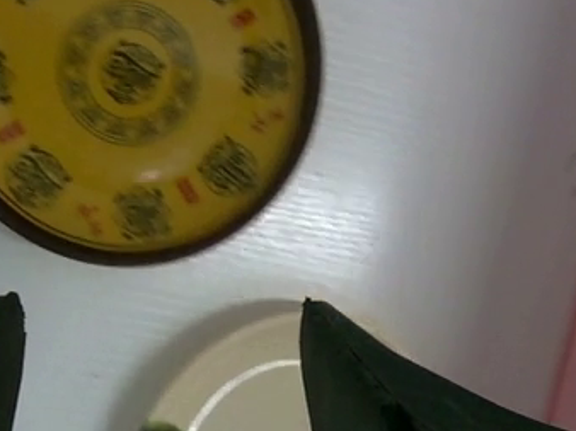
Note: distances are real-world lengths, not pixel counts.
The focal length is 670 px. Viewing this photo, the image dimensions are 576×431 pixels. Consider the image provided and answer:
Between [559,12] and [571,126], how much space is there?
0.183ft

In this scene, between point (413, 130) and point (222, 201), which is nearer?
point (222, 201)

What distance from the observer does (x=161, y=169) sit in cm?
26.1

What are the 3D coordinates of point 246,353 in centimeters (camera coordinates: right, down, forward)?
(-1.8, 6.0, 28.7)

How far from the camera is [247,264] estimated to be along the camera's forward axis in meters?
0.284

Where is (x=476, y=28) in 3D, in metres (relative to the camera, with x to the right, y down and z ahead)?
(0.086, -0.086, 0.324)

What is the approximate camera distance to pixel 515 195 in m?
0.343

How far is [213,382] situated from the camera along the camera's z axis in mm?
282

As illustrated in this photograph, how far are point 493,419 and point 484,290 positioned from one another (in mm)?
268

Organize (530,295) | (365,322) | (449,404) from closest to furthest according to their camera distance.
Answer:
1. (449,404)
2. (365,322)
3. (530,295)

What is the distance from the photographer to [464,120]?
0.326 meters

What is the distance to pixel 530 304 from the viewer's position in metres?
0.354

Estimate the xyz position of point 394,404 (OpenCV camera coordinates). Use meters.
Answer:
(0.013, 0.024, 0.088)

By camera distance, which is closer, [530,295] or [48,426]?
[48,426]

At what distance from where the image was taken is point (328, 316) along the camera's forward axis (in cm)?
13.1

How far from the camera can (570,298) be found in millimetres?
364

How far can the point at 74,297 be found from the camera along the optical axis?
0.828 feet

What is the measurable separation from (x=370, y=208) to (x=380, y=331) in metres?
0.058

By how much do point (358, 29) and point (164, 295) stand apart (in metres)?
0.141

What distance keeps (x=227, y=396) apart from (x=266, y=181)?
0.309 ft

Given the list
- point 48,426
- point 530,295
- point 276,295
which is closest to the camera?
point 48,426

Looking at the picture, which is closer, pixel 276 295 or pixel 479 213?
pixel 276 295

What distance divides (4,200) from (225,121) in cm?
9.3
